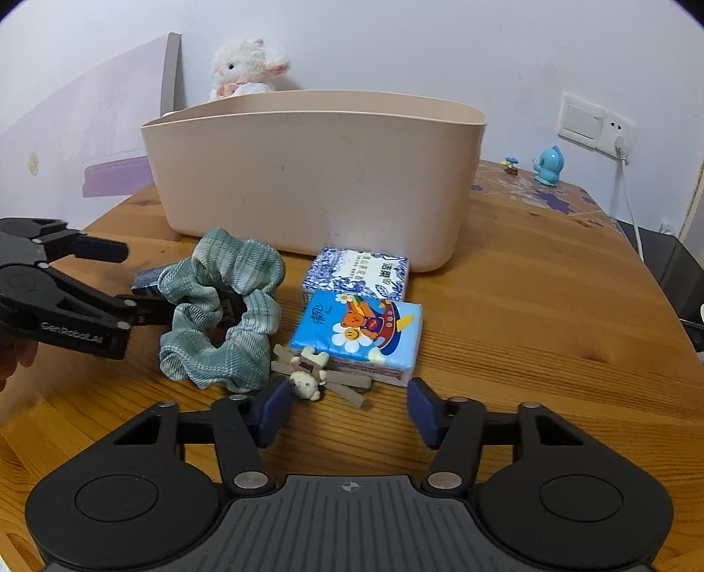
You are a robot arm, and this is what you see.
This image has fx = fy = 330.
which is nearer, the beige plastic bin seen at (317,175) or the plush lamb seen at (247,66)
The beige plastic bin
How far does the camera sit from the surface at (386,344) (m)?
0.165 meters
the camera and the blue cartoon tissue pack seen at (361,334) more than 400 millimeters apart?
No
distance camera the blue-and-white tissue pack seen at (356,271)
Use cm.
21.2 centimeters
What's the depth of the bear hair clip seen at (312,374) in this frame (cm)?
16.2 centimeters
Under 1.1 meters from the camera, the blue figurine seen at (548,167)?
Yes
